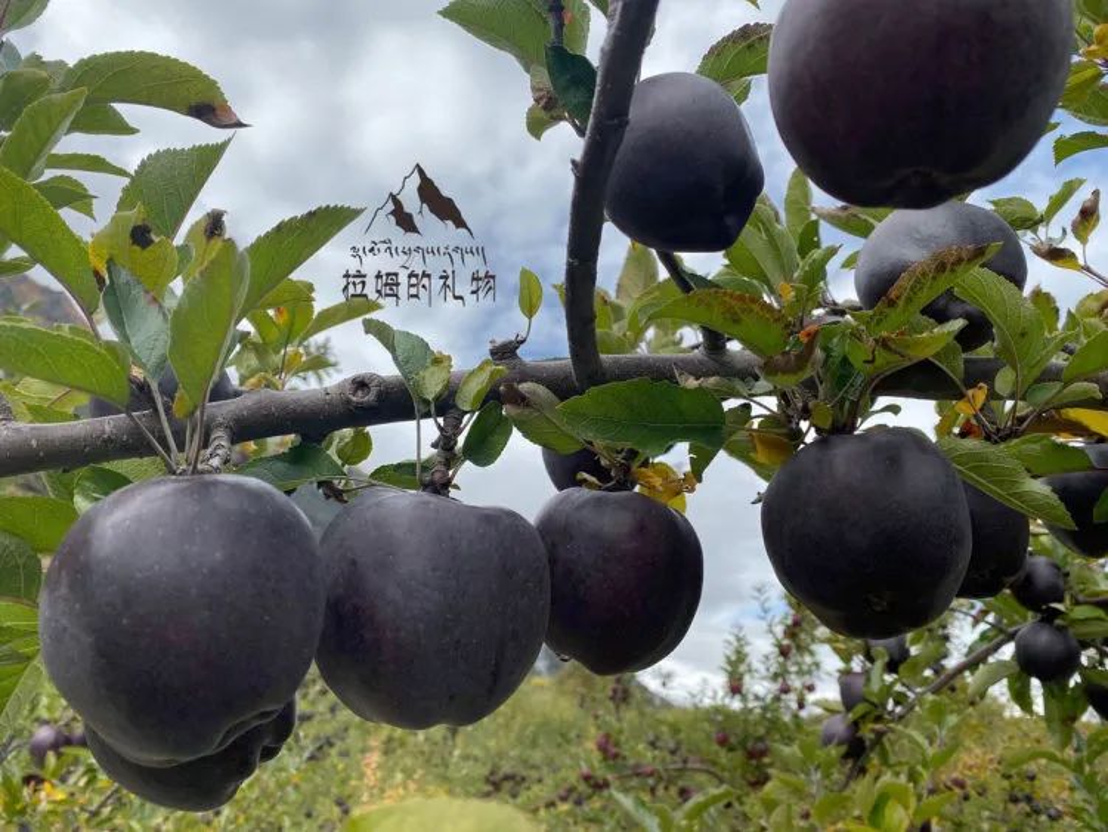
**Jaw opening for the black apple near x=183, y=615 (cm)? No need to be exact. Reply in plain English.**
Around 8 cm, I'd say.

**which of the thin twig near x=687, y=288 and the black apple near x=183, y=615 does the camera see from farther away
Reply in plain English.**
Looks like the thin twig.

**open gripper how much for the yellowing leaf near x=135, y=250 (cm)? No need to be exact. Reply in plain English.**
I'd say 3 cm.

**Estimate the distance from the camera to the yellowing leaf near x=135, y=250. Measure in cm. No need to be exact. Reply in plain English.**
About 45 cm.

